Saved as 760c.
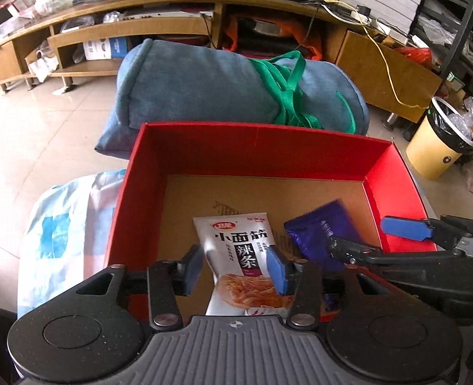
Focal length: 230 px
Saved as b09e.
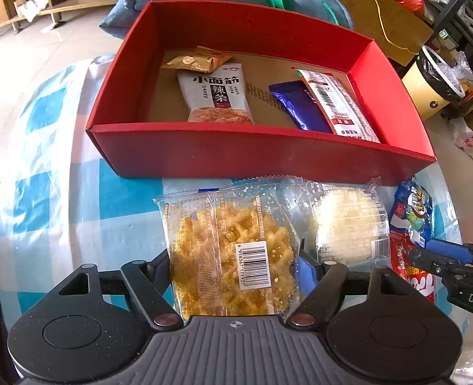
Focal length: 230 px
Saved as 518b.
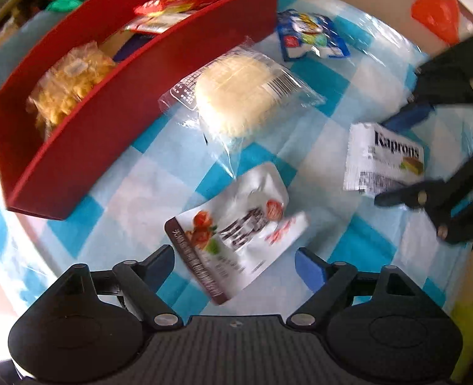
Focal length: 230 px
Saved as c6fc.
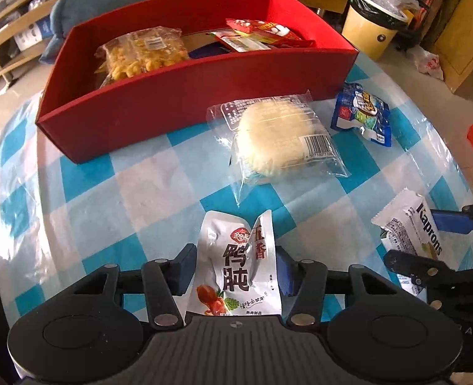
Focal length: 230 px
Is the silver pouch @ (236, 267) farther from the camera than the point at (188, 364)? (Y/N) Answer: Y
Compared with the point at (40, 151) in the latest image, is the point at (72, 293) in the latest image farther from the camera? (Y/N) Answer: N
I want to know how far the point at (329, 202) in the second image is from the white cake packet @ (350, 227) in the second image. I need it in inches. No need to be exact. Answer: 1 in
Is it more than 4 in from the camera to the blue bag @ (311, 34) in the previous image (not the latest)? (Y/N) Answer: Y
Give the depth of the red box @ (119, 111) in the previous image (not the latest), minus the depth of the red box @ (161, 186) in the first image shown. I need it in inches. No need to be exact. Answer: -4 in
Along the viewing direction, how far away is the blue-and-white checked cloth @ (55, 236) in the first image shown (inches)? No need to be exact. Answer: 8 in
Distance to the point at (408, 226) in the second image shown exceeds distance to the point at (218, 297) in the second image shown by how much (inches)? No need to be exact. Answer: 3 in
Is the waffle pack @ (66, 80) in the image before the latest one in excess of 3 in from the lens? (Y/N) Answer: Y
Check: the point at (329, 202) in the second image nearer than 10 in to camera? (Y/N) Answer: Y
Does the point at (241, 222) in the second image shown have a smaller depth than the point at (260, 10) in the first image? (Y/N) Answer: Y
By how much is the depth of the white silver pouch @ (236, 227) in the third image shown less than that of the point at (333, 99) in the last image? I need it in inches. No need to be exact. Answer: 3 in
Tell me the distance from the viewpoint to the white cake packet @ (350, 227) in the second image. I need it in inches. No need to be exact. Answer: 6 in
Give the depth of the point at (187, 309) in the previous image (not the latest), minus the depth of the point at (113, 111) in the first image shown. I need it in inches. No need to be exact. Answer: -3 in
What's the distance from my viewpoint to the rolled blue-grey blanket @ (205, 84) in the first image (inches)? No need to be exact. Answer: 9 in
